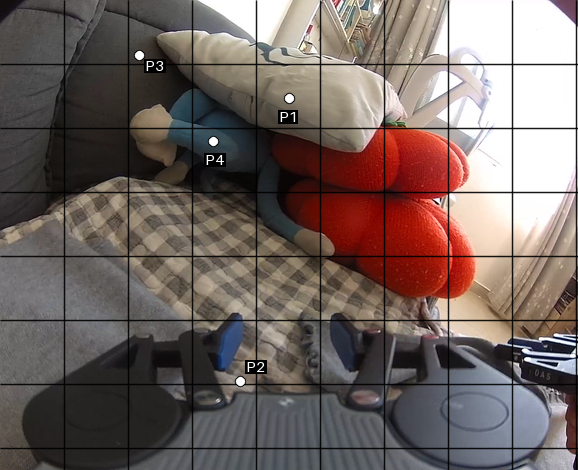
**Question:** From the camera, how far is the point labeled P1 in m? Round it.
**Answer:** ~0.28 meters.

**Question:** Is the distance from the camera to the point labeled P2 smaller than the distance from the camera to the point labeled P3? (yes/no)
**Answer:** Yes.

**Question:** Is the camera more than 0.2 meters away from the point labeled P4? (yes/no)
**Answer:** Yes.

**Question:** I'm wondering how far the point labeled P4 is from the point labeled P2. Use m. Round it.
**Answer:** ~0.28 meters.

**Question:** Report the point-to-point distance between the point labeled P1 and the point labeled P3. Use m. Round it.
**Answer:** ~0.26 meters.

